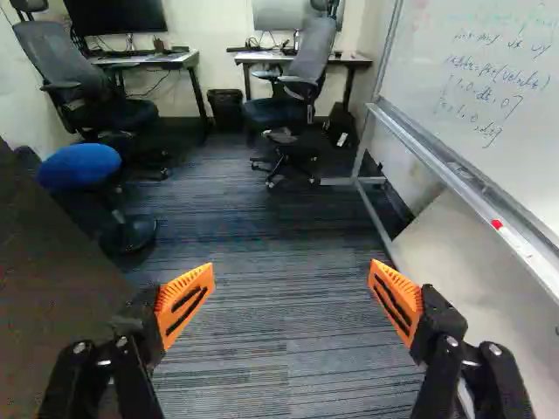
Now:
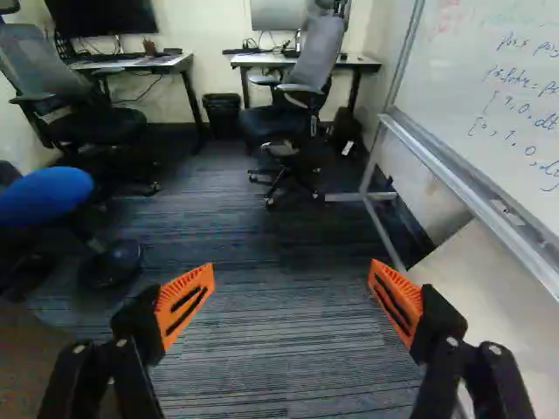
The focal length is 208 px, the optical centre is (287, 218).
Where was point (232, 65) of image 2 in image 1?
[236, 61]
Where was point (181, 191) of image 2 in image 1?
[188, 177]
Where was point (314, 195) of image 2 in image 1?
[311, 180]
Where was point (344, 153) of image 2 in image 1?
[339, 144]
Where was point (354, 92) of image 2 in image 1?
[348, 88]
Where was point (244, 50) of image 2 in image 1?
[247, 48]
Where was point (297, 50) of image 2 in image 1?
[295, 48]
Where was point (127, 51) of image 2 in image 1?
[137, 49]
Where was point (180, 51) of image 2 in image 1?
[187, 49]
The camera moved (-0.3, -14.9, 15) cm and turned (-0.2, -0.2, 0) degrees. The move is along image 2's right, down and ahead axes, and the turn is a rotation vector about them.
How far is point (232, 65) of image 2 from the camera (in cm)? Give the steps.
Match in image 1: (236, 61)
Lens distortion: small
Without the rotation = (236, 61) rotated by (0.2, 0.2, 0) degrees = (237, 60)
Shift in x = 237 - 232 = 5 px, too small to triangulate
Depth by eye ≈ 155.8 cm
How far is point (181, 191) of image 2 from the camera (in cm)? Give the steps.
Match in image 1: (188, 177)
Lens distortion: small
Without the rotation = (188, 177) rotated by (0.2, 0.2, 0) degrees = (189, 176)
Shift in y = 176 - 191 = -15 px
Pixels from centre = 176 - 218 = -42 px
Depth = (focal length * move down - pixels from centre * move ahead) / shift = (208 * (-14.9) - (-42) * 15) / (-15) = (-3099.2 - (-630)) / (-15) = -2469.2 / (-15) = 164.6 cm
